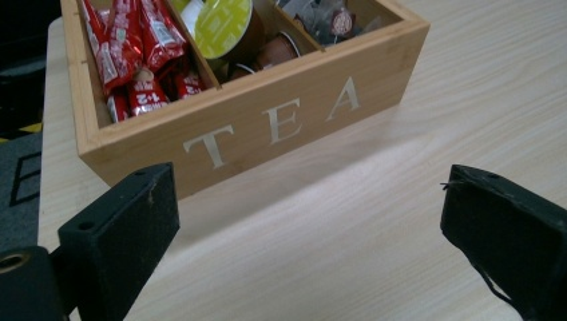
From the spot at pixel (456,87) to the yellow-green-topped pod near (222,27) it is 21.4 cm.
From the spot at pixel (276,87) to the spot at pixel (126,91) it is 10.2 cm.
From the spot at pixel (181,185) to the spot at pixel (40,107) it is 137.0 cm.
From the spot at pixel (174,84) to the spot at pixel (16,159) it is 123.2 cm.
